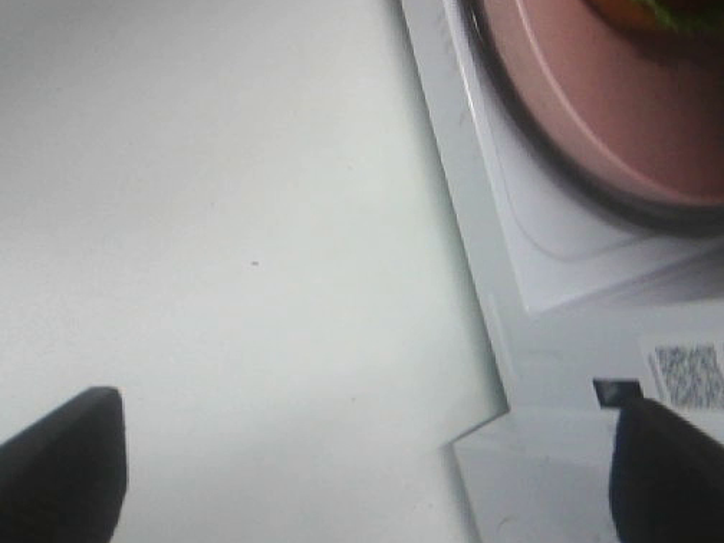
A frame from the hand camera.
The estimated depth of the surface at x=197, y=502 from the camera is 0.267 meters.
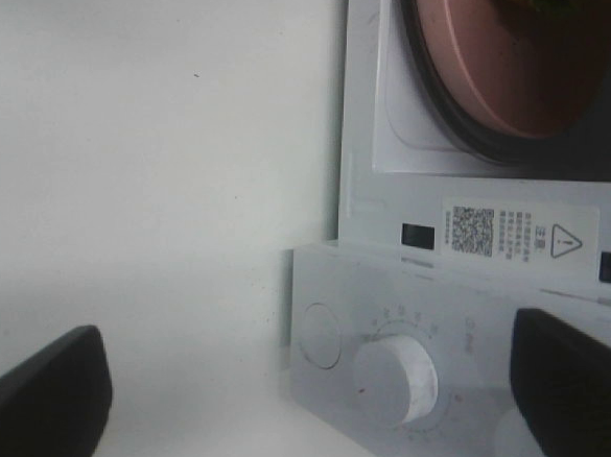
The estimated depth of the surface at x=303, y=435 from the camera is 0.356 meters.
